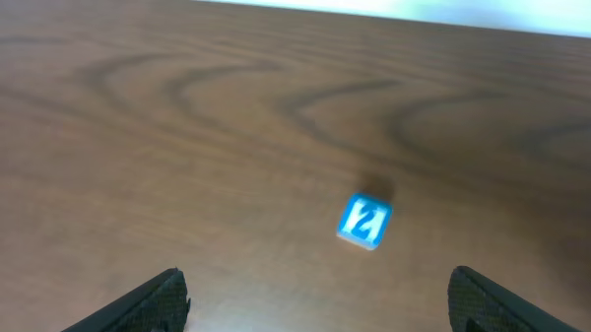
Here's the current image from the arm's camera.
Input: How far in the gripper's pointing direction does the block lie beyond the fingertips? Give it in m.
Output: 0.115 m
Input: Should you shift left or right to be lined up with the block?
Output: Right
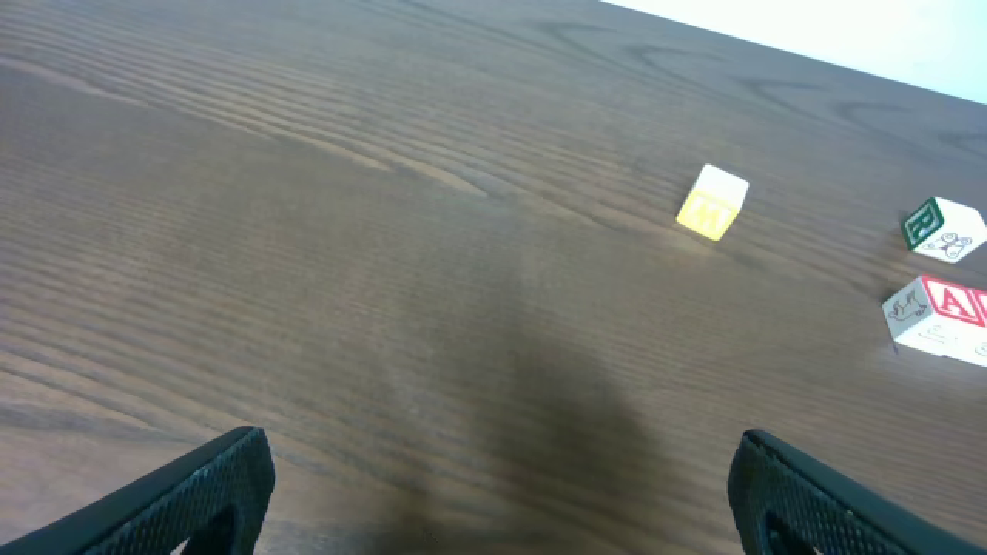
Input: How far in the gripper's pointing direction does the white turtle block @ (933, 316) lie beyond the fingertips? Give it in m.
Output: 0.166 m
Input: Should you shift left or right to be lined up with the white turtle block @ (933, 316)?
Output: Right
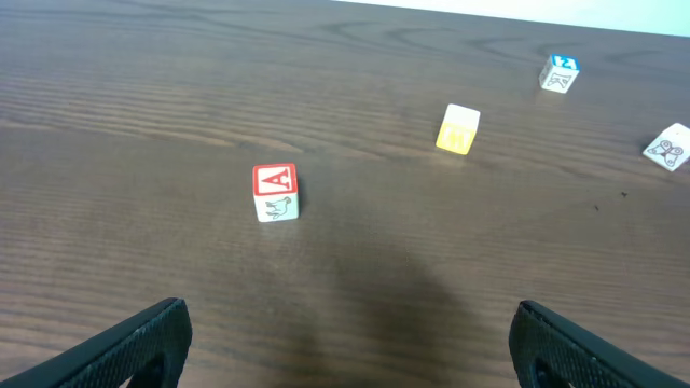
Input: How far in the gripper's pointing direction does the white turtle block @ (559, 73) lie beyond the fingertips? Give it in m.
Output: 0.349 m
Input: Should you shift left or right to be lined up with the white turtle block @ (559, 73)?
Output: Right
